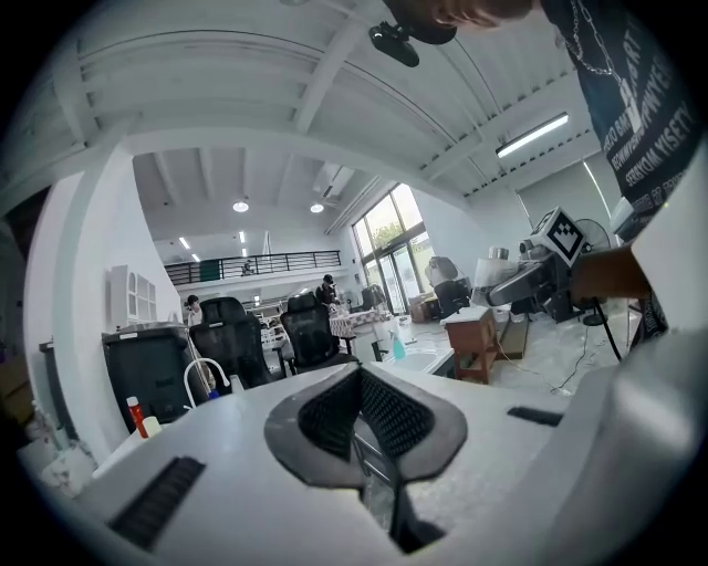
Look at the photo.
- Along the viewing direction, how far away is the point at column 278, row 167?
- 4.72 metres
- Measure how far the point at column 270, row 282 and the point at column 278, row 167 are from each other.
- 4.19 metres
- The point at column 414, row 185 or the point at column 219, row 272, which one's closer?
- the point at column 414, row 185
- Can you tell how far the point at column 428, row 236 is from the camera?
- 4.42 metres
